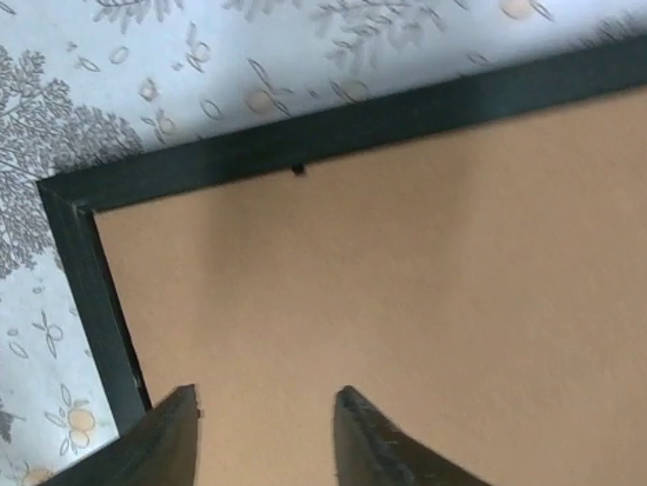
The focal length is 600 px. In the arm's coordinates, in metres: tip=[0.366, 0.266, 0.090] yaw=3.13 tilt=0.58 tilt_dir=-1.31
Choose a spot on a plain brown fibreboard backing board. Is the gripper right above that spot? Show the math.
Plain brown fibreboard backing board: at (556, 272)
Going straight down, the gripper lands at: (304, 307)
Error right in the picture ≈ 0.090 m
Error up in the picture ≈ 0.015 m
Picture right, in the arm's axes = (cos(yaw), sin(yaw)) = (cos(3.13), sin(3.13)) = (-1.000, 0.012)
Picture up, in the arm's axes = (-sin(yaw), cos(yaw)) = (-0.012, -1.000)
Move = error right * picture right + error up * picture up = 0.090 * (-1.000, 0.012) + 0.015 * (-0.012, -1.000) = (-0.090, -0.014) m
New position = tip + move = (0.366, 0.266) + (-0.090, -0.014) = (0.276, 0.252) m
Length of the move = sqrt((-0.090)^2 + (-0.014)^2) = 0.091 m
Lined up (within 0.02 m)? 0.091 >= 0.02, so no
